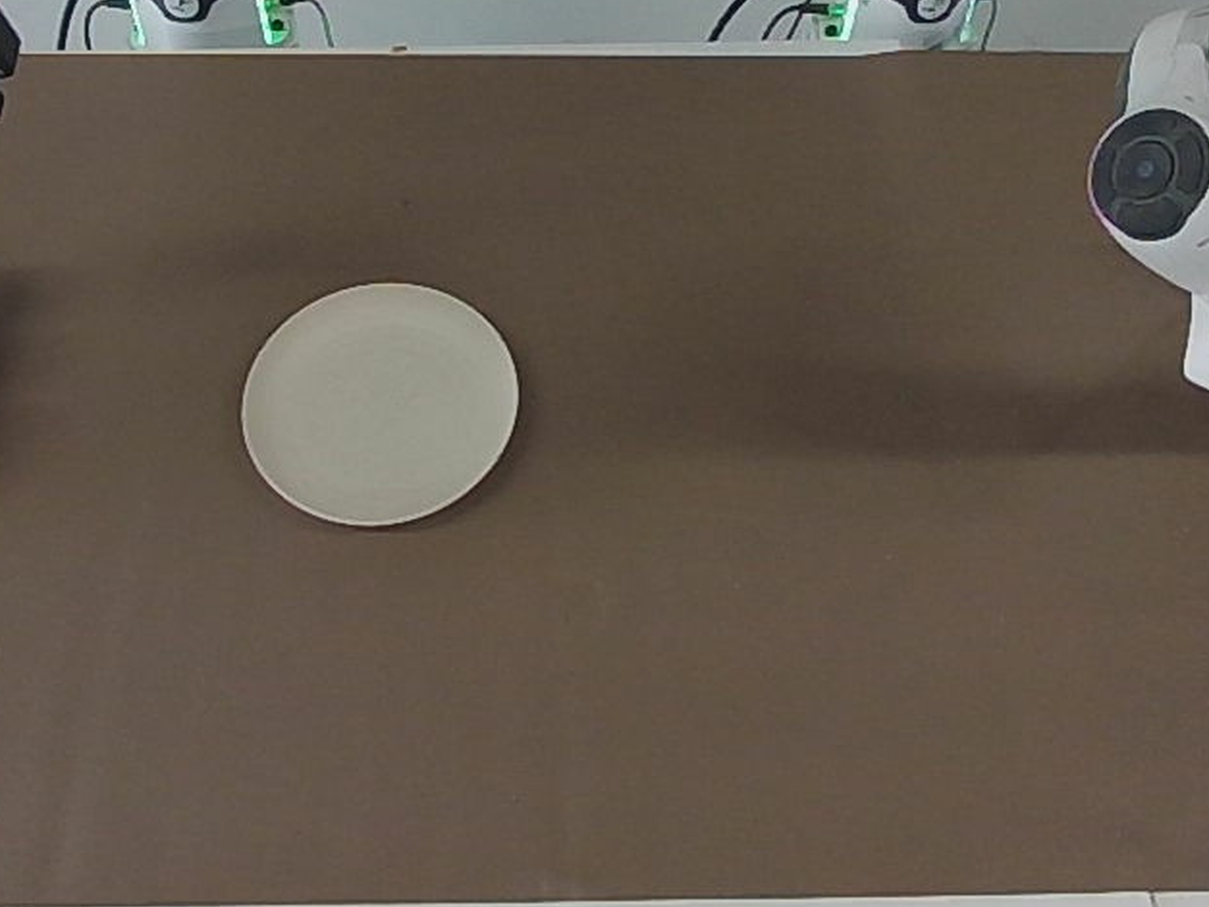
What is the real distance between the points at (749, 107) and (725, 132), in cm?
4.5
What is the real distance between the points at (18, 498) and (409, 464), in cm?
31.1
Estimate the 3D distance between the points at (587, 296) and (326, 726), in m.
0.425
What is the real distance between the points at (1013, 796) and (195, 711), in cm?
58.2
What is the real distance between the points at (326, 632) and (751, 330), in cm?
44.0
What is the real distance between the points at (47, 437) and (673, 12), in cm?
136.7
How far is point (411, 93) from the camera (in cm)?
121.1
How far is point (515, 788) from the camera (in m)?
0.826
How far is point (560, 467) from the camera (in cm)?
96.9
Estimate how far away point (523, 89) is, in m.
1.216
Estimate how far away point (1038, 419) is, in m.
0.996
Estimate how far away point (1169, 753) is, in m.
0.843
